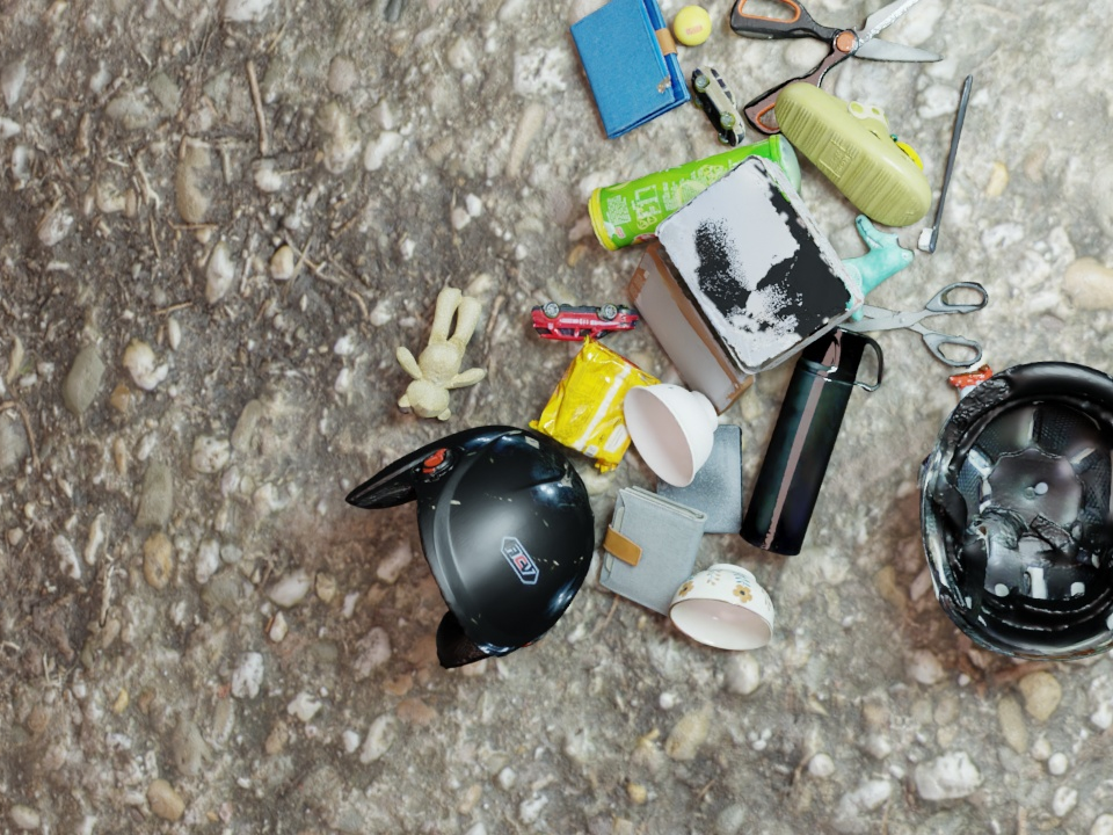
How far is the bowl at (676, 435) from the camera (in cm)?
113.4
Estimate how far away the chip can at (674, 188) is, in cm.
112.7
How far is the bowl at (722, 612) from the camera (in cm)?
114.6
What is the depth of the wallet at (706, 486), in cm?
117.9
